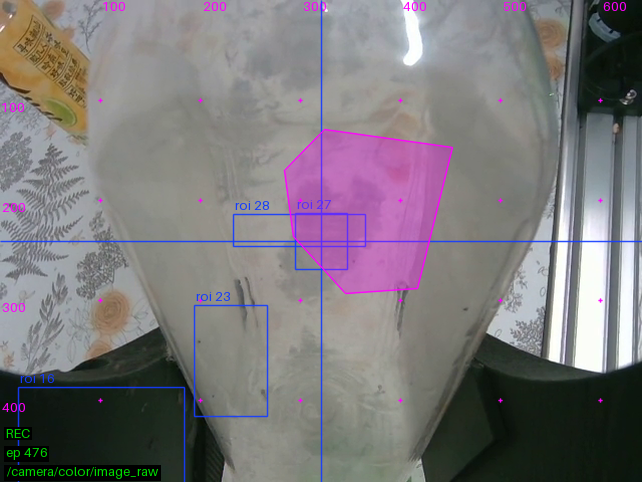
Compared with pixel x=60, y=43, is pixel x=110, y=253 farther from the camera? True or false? true
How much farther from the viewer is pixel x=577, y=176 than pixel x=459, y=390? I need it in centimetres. 26.3 centimeters
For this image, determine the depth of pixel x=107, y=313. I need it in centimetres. 37.6 centimeters
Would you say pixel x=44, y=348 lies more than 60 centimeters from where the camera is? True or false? false
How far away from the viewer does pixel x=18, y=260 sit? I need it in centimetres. 41.1 centimeters
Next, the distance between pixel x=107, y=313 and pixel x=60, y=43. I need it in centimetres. 23.5 centimeters
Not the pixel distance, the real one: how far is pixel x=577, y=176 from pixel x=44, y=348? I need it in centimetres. 52.0 centimeters
